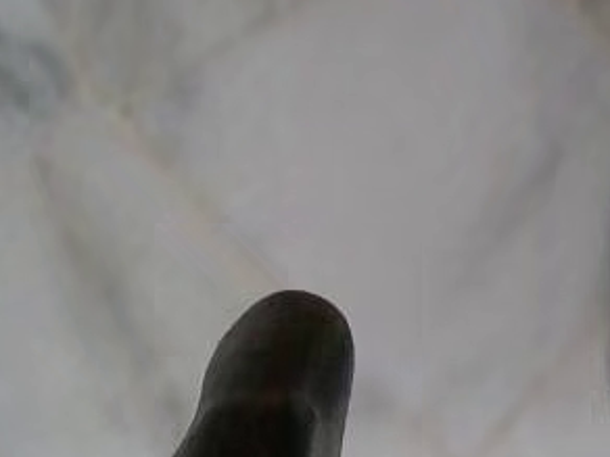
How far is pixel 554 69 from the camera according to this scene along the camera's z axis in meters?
0.59

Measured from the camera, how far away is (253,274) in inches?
25.55

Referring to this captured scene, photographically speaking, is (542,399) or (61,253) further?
(61,253)

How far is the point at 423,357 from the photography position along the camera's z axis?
621mm

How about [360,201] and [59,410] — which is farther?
[59,410]

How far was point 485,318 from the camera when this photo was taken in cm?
60.8

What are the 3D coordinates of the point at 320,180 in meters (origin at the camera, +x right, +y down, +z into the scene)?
(0.012, -0.035, 0.633)

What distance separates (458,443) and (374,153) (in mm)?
226

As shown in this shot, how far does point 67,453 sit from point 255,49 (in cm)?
35.4

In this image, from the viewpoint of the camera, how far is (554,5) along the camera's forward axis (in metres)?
0.59

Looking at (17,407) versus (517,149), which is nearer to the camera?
(517,149)

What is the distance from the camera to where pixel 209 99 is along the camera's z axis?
65.1cm

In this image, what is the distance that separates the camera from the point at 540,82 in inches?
23.37

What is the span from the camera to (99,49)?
0.67 m

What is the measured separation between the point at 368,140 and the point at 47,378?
12.59 inches

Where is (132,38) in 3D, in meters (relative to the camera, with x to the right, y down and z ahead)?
(-0.125, -0.138, 0.663)

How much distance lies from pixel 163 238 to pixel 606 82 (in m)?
0.35

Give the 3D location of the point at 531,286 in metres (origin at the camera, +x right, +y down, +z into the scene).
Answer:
(0.165, 0.042, 0.600)

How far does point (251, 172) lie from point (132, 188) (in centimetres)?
9.4

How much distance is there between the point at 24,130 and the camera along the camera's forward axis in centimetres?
68.7

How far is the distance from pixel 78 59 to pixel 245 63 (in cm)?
12.9
